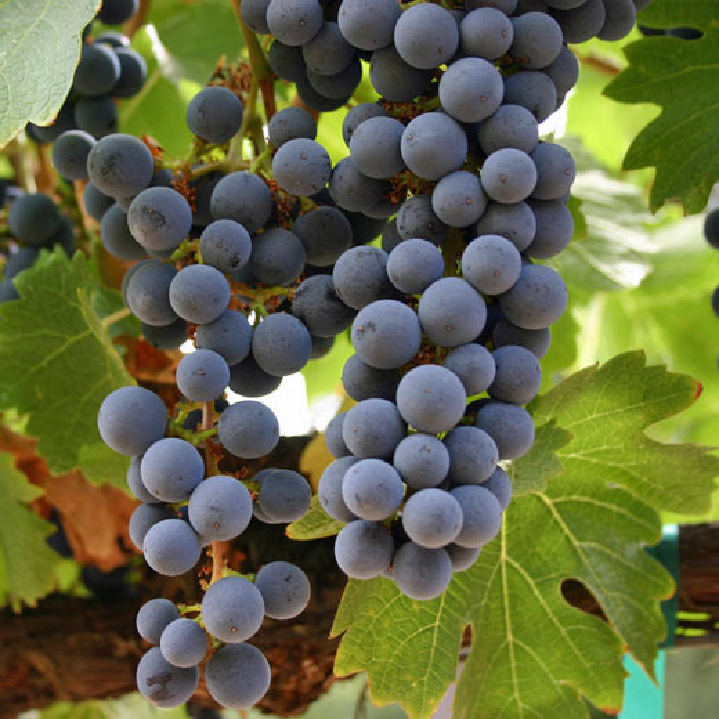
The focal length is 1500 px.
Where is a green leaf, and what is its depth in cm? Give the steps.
Pixel: (61, 361)
Edge pixels: (44, 256), (91, 480)
Apparent span = sqrt((91 - 44)^2 + (480 - 256)^2) = 229 px
True span ≈ 6.6 cm
Distance from the camera = focal length * true span / apparent span = 1500 * 6.6 / 229 = 43.2 cm
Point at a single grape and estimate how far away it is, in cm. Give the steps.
Pixel: (430, 398)
Edge pixels: (405, 375), (456, 422)
Apparent span = sqrt((456 - 405)^2 + (422 - 375)^2) = 69 px
True span ≈ 1.4 cm
Distance from the camera = focal length * true span / apparent span = 1500 * 1.4 / 69 = 30.4 cm
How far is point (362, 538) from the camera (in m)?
0.311
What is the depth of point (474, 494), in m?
0.308
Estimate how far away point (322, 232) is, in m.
0.358
